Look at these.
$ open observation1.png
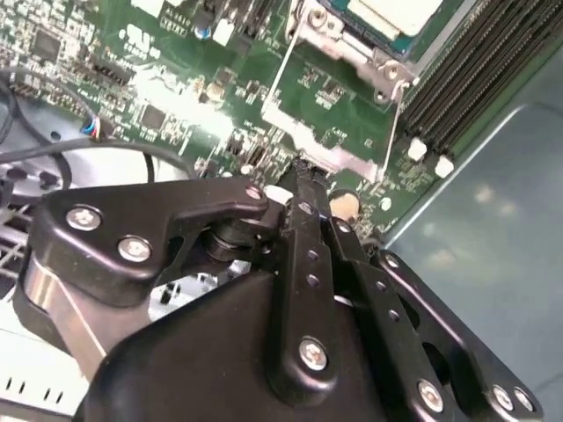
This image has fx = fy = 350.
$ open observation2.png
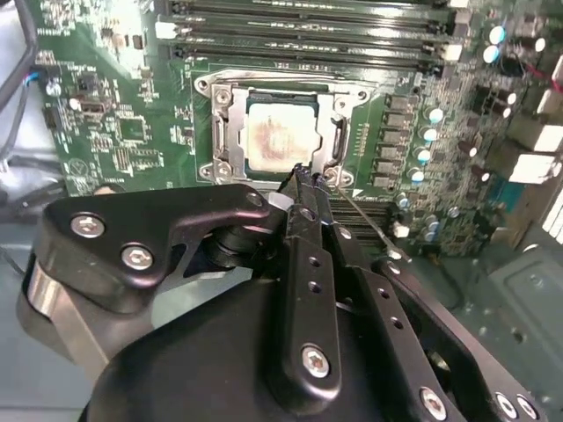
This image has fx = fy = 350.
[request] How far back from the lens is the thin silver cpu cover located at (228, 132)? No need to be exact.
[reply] approx. 21 cm
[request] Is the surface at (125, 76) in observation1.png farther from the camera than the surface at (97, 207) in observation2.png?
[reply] yes
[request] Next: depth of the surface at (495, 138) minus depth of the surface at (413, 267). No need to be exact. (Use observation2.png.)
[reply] approx. -4 cm
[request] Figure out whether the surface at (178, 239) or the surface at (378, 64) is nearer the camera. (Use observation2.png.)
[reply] the surface at (178, 239)
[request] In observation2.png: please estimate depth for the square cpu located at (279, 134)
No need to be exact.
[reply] approx. 21 cm
